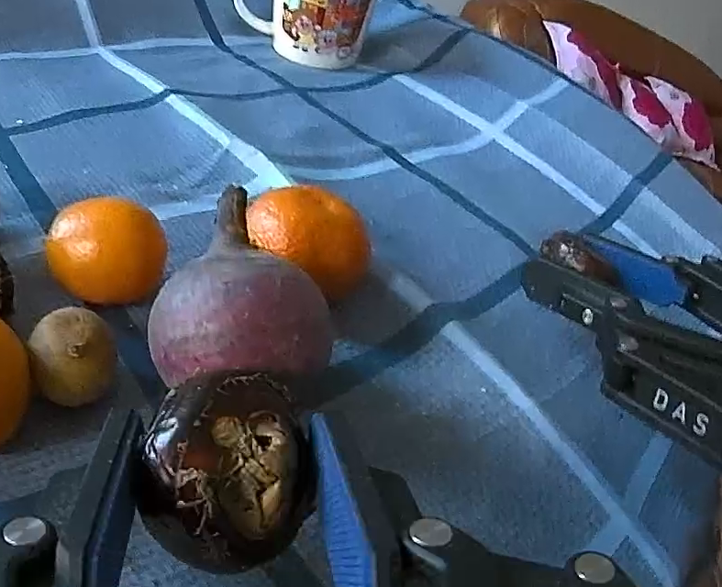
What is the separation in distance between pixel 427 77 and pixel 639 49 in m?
2.798

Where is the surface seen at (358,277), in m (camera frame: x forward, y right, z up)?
(0.201, -0.001, 0.006)

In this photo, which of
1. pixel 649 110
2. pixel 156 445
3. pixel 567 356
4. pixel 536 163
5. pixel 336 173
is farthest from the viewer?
pixel 649 110

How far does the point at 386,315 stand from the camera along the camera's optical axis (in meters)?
0.211

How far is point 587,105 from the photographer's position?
401 mm

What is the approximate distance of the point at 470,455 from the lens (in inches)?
6.78

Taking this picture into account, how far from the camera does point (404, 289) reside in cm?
22.0

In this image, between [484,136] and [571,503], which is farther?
[484,136]

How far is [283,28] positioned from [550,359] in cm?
34.0

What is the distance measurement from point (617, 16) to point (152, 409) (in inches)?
122.99

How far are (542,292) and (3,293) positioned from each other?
0.193m

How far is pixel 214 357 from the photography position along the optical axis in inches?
5.28

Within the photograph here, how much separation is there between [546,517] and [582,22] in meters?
2.787

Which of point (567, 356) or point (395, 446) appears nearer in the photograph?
point (395, 446)

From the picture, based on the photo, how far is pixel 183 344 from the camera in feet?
0.443

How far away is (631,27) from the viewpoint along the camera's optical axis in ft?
8.313

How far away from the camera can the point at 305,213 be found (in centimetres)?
19.0

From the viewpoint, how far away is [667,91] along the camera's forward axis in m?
2.458

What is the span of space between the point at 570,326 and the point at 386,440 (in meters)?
0.125

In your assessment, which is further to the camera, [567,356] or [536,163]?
[536,163]

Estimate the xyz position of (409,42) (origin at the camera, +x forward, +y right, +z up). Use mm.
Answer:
(468, 52, 220)

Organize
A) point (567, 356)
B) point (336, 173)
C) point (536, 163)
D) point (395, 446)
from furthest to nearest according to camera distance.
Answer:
point (536, 163)
point (336, 173)
point (567, 356)
point (395, 446)

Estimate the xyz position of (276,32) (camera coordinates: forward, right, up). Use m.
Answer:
(0.432, -0.062, 0.217)
